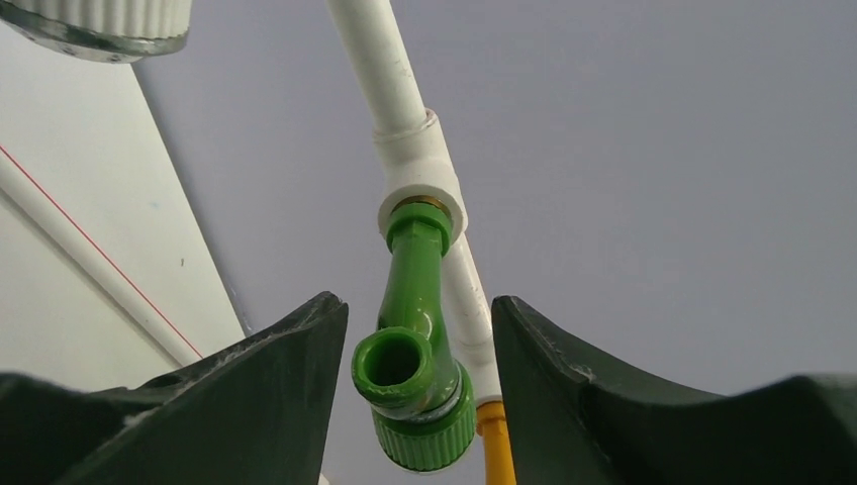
Q1. Is the orange-yellow tap near (493, 438) supposed to come closer to the camera or go farther from the camera to get to the green tap near (412, 265)? Return JSON.
A1. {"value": "closer"}

Q2. Is the white tee near (419, 167) farther than 1 in from the gripper's fingertips by straight-line distance? Return JSON.
A2. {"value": true}

Q3. Would the gripper be moving away from the orange-yellow tap near (493, 438) if it shifted to the right? Return JSON.
A3. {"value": false}

Q4. In the photo, compared with the green tap near (412, 265), is the orange-yellow tap near (493, 438) down or up? Return JSON.
A4. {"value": "down"}

